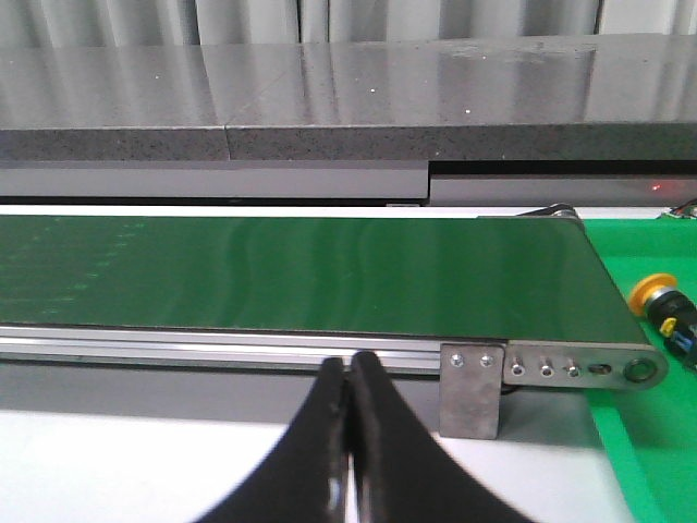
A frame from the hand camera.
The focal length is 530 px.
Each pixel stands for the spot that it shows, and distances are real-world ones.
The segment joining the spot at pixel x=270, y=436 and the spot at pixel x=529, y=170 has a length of 0.374 m.
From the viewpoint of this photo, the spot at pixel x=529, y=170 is 0.541 m away.
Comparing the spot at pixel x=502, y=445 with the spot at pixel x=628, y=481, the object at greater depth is the spot at pixel x=502, y=445.
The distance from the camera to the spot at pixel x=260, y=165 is 0.564 m.
